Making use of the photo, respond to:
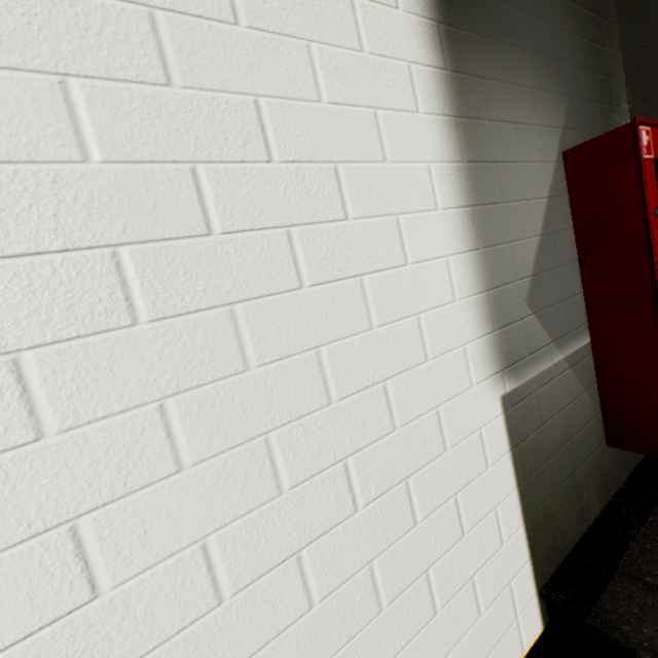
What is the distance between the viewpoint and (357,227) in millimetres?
993

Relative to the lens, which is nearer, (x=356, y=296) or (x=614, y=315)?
(x=356, y=296)

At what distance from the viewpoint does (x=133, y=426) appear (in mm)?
684

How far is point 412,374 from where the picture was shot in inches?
43.0

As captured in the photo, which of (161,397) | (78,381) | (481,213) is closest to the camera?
(78,381)

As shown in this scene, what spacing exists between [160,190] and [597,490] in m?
2.39

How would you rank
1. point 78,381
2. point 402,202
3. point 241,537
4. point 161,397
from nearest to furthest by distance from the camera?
point 78,381 < point 161,397 < point 241,537 < point 402,202

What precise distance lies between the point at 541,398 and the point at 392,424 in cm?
89

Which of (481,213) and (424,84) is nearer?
(424,84)

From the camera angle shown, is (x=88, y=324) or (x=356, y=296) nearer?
(x=88, y=324)

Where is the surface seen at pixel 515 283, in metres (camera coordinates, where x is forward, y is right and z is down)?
(1.42, 0.80, -0.20)

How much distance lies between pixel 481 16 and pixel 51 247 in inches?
69.2

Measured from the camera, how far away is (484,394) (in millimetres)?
1286

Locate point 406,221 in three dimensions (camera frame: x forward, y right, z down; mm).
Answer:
(1098, 259, -358)

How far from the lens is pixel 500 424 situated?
1333mm

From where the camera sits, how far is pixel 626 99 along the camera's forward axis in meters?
2.12

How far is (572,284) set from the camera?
66.0 inches

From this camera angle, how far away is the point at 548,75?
1609 millimetres

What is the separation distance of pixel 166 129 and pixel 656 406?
7.53 ft

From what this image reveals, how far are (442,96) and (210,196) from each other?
0.98 meters

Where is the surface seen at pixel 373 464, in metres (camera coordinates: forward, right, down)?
(1.00, 0.14, 0.41)

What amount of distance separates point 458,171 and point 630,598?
6.04 feet

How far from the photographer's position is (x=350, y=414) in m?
0.96
